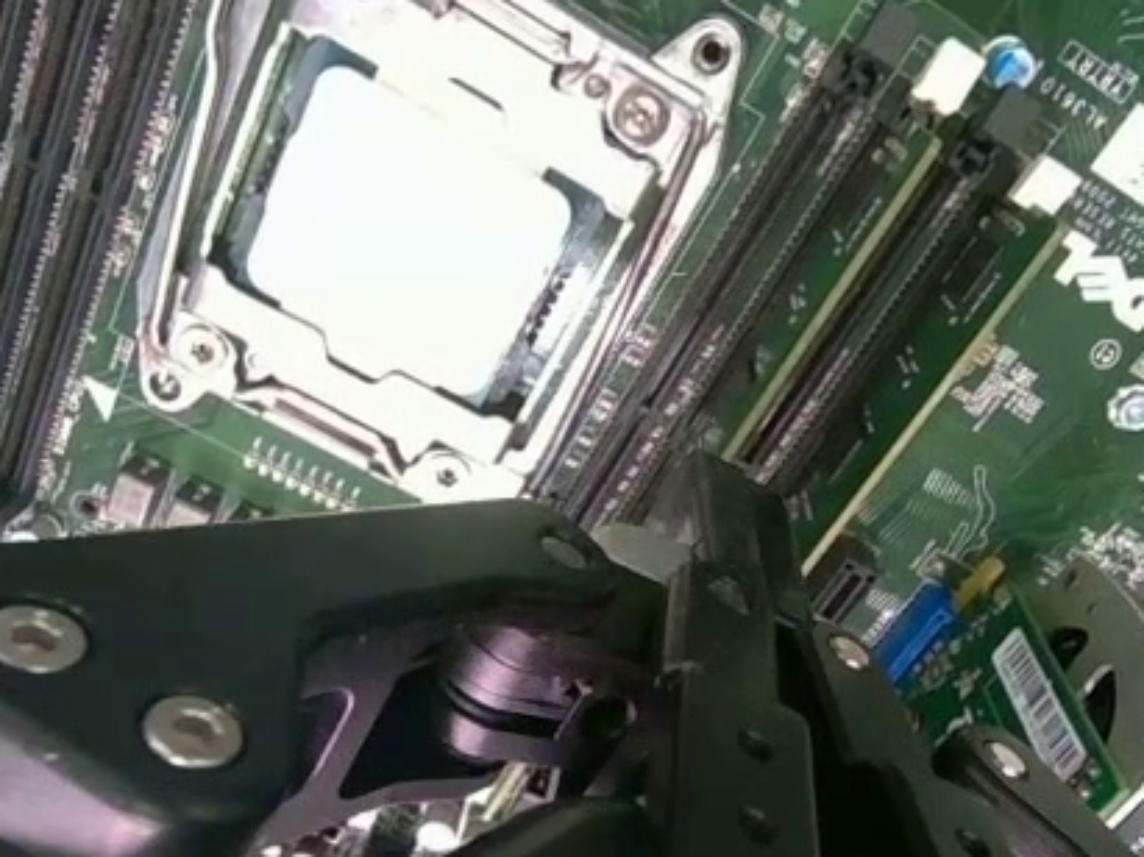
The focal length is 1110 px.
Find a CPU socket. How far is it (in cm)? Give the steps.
Location: (455, 182)
Edges: (219, 152), (650, 283)
Size in the image = sqrt((650 - 219)^2 + (283 - 152)^2) = 450 px
Real size ≈ 7.1 cm
Depth = focal length * real size / size in the image = 1110 * 7.1 / 450 = 17.5 cm
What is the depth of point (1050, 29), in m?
0.163
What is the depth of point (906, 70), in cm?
15.1
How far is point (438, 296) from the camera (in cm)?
17.9
